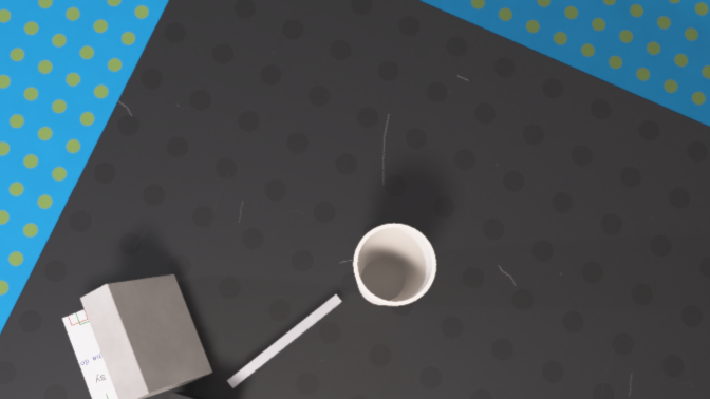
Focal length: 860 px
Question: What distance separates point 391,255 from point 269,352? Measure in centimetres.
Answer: About 14.2 cm

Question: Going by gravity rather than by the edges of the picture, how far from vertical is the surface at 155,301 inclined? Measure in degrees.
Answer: About 31°

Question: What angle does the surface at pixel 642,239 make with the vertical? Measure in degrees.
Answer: About 90°

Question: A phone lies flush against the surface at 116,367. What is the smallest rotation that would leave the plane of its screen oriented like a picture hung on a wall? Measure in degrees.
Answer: About 59°

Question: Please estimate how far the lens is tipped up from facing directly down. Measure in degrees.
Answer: About 12°

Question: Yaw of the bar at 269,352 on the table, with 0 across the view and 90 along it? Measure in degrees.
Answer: About 39°

